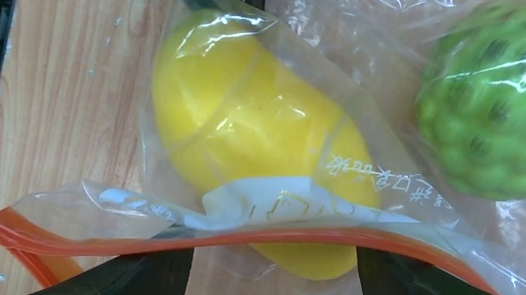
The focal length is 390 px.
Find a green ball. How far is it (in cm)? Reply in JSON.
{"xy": [516, 102], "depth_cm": 12.8}
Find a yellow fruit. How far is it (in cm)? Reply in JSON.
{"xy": [238, 117], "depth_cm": 13.5}
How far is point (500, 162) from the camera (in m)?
0.14
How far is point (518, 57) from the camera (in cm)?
12.9
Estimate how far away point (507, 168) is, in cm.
14.0
